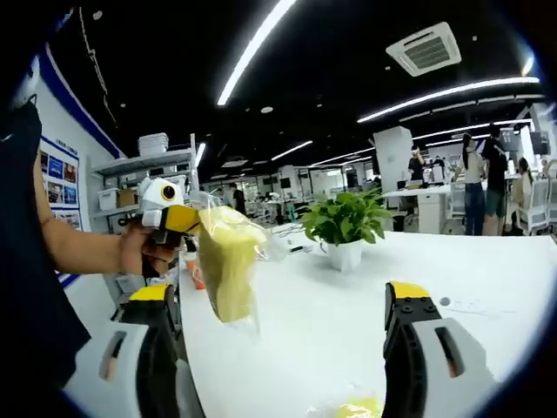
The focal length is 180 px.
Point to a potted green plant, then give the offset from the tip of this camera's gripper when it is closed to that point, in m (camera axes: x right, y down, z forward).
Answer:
[344, 228], offset (0.201, 0.021, 0.449)

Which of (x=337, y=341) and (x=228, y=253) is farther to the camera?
(x=337, y=341)

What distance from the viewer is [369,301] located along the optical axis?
0.450 meters

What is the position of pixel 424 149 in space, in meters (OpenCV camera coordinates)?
(5.041, -1.966, 4.710)

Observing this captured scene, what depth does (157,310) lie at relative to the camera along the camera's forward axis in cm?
6.7

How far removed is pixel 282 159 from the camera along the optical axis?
18.550 ft

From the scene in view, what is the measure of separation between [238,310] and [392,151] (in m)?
6.112

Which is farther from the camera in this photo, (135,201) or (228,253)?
(135,201)

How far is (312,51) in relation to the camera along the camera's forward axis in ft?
5.522

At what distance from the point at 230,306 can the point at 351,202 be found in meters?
0.595

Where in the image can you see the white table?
(487, 287)

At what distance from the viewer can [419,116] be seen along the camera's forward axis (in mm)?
3671

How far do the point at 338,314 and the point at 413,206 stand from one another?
147.32 inches

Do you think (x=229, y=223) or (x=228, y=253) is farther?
(x=229, y=223)

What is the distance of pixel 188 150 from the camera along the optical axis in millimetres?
1882

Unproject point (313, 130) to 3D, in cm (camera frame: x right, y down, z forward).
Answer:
(90.5, -202.3, 457.3)

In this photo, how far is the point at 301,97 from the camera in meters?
2.924

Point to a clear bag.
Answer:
[228,268]

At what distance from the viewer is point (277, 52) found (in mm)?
1676

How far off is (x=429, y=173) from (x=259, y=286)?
211.04 inches
